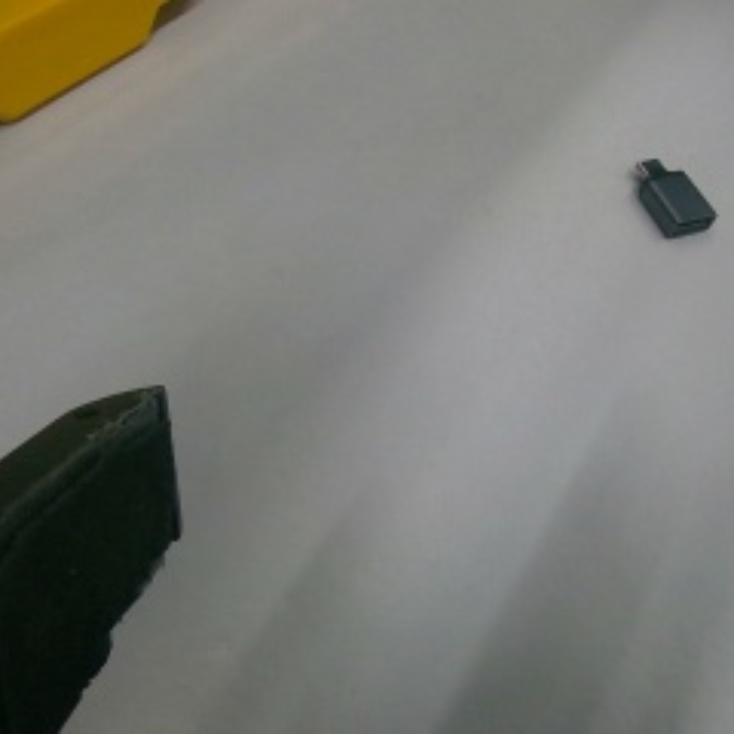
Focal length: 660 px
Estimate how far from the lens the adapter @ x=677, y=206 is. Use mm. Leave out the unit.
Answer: 182
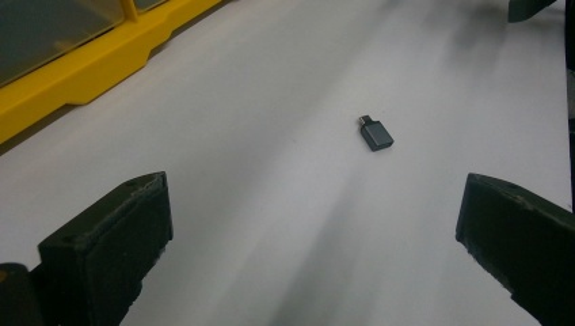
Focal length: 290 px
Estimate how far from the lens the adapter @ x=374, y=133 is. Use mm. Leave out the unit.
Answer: 190
